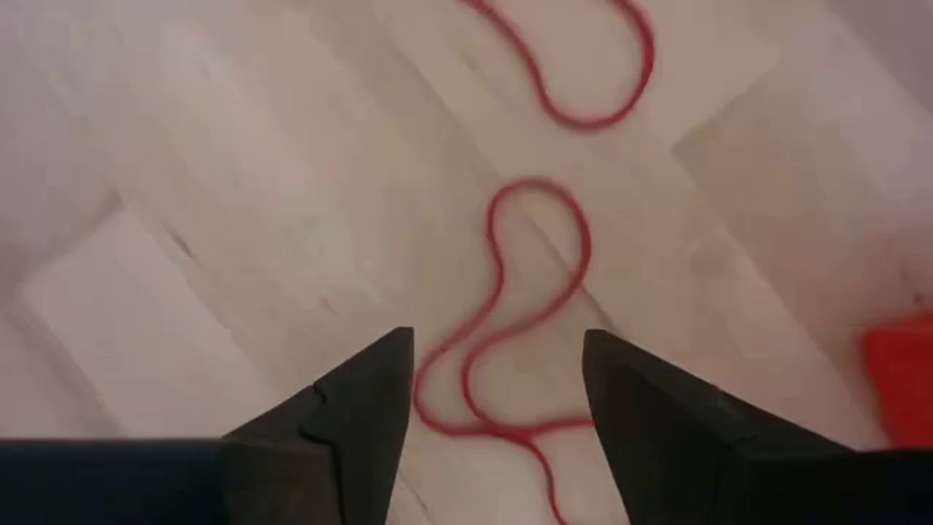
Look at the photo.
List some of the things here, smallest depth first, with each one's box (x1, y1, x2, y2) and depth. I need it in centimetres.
- red object: [864, 314, 933, 448]; 12.8 cm
- red string: [414, 0, 655, 525]; 14.0 cm
- red object: [414, 178, 593, 524]; 14.0 cm

